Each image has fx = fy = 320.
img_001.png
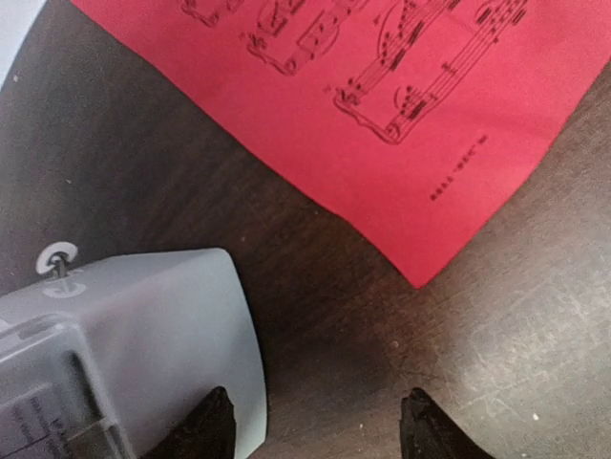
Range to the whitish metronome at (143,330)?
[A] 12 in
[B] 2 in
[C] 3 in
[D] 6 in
C
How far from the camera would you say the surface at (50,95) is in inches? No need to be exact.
6 in.
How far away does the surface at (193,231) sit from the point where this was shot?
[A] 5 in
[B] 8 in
A
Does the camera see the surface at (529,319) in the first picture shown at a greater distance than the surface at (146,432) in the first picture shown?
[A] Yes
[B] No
A
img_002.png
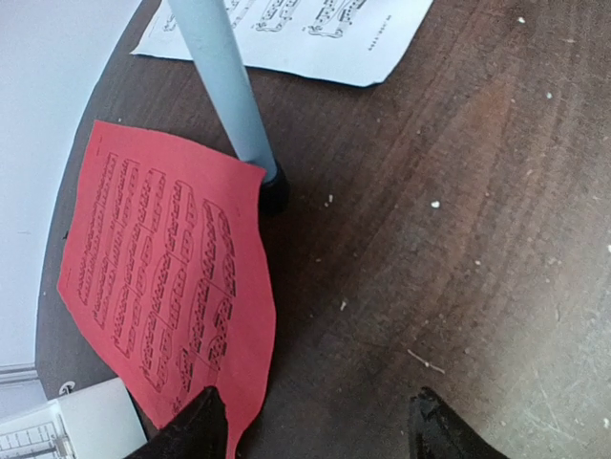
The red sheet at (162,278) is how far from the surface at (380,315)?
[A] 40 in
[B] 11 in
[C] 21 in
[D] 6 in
D
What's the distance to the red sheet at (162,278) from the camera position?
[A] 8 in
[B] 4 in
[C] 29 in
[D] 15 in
A
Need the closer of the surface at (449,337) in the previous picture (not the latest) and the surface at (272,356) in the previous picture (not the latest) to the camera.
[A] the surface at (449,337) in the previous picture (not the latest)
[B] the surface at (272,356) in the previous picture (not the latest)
A
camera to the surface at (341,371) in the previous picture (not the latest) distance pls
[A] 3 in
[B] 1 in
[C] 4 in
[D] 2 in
C
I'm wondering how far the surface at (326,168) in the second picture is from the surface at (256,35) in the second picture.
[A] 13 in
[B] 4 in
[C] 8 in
B
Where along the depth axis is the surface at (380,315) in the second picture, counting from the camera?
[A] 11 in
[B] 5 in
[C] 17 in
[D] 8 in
B
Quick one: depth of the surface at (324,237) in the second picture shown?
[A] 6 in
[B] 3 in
A
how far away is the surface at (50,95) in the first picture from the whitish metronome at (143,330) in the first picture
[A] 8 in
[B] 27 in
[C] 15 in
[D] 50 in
A
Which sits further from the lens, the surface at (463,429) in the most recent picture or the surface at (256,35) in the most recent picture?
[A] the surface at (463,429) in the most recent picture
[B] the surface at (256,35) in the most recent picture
B
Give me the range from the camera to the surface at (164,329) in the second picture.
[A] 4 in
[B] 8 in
B
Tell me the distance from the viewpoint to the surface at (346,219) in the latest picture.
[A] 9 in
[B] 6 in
B
